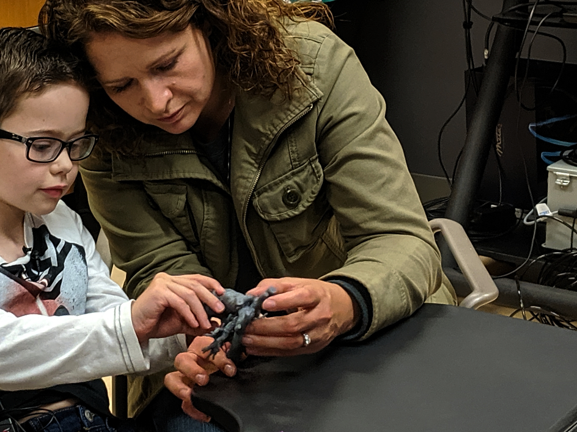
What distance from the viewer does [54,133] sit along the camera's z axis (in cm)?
105

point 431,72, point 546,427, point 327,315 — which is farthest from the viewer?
point 431,72

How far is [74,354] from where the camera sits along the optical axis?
0.95m

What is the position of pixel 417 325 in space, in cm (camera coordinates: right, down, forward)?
(15, 13, 103)

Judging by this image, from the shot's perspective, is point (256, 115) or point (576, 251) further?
point (576, 251)

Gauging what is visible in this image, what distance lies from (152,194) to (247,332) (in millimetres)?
390

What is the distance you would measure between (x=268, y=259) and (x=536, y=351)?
484 mm

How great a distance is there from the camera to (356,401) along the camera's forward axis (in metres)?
0.86

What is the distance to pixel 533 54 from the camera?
2.83 metres

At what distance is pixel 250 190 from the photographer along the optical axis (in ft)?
4.03

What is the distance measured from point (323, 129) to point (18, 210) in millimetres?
420

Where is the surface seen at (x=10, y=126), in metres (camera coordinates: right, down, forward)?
(-0.33, -0.11, 1.03)

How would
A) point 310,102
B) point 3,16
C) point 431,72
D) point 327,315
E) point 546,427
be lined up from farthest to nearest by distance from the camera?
point 431,72 > point 3,16 > point 310,102 > point 327,315 > point 546,427

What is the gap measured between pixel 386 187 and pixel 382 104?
0.15 metres

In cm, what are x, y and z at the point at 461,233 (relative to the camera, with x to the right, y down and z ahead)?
(28, 3, 142)

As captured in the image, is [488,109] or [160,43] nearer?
[160,43]

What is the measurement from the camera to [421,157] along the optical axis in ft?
10.4

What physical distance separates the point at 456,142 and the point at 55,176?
2.20 meters

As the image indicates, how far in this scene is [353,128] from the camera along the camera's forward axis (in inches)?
47.2

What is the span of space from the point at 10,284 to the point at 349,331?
0.40 metres

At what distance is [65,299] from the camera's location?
112 centimetres

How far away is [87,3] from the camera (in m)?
1.08

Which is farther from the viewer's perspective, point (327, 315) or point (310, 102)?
point (310, 102)
